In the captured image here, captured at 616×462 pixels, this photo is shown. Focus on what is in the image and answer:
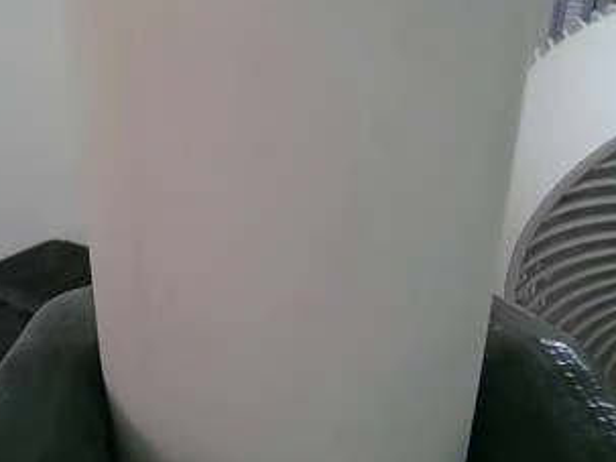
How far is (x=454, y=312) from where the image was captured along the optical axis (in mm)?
64

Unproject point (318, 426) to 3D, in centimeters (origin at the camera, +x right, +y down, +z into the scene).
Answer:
(0.1, 1.5, 6.2)

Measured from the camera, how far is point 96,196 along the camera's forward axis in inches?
2.51

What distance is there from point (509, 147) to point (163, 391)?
3.3 cm

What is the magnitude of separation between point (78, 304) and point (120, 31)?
3.1cm

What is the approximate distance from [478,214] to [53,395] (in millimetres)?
37

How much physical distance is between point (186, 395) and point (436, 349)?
0.020m

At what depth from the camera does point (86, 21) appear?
6.0 cm

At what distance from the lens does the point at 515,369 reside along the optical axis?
2.84 inches

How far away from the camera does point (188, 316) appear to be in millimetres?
60

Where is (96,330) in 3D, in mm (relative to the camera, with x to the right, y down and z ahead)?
(-20, 9, 75)

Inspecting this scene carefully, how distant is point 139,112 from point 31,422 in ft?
0.085

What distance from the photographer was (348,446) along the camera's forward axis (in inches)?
2.49

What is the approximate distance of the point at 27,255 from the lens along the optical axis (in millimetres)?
642

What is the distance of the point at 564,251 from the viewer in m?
0.467

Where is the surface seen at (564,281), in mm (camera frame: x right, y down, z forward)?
(142, 29, 476)

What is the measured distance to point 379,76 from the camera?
0.188 feet
